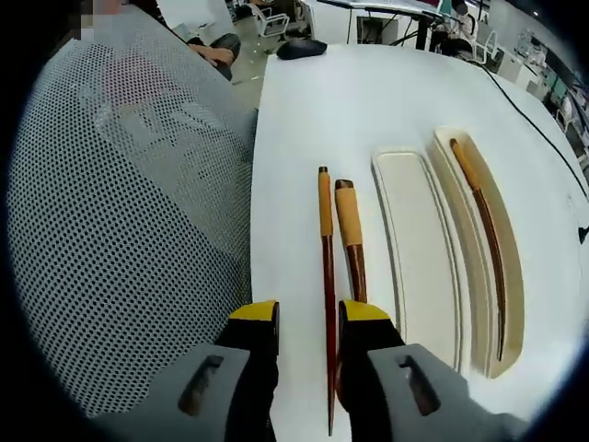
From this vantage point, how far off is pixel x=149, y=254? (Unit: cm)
I'd say 9.4 cm.
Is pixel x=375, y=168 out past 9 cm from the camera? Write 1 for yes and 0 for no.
1
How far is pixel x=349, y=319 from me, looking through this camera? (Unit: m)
The camera is 0.087 m from pixel x=349, y=319.
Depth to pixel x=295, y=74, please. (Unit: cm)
25.6 cm.
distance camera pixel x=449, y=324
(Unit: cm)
10.1 cm.
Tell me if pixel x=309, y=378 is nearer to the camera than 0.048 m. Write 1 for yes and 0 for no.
0
